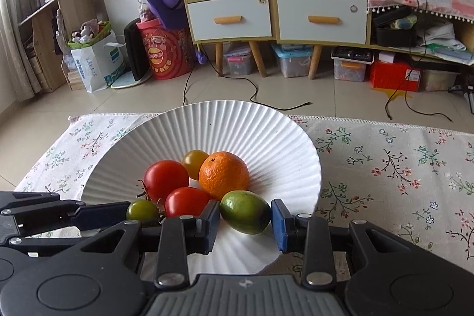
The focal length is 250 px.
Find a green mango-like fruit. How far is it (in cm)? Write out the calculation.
Pixel: (245, 212)
Opposite edges: (235, 229), (254, 193)
Size in the image = √((254 − 235)² + (229 − 193)²) = 41 px
Physical size ≈ 2.3 cm
Depth = focal length × physical size / size in the image = 250 × 2.3 / 41 = 14.0 cm
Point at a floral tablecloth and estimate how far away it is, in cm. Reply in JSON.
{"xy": [416, 160], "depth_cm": 22.2}
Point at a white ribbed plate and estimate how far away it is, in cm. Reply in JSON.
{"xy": [281, 140], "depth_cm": 22.1}
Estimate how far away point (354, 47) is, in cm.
88.4
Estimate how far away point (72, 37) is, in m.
1.144
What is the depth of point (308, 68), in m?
1.058
